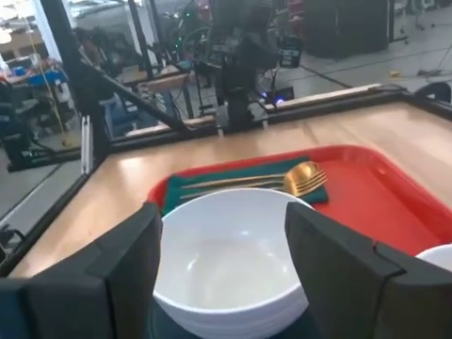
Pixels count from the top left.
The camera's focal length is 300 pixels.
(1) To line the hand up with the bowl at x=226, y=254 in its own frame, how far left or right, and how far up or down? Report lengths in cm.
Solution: 1.7 centimeters right, 12.7 centimeters down
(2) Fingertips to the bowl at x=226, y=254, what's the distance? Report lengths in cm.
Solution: 20.0 centimeters
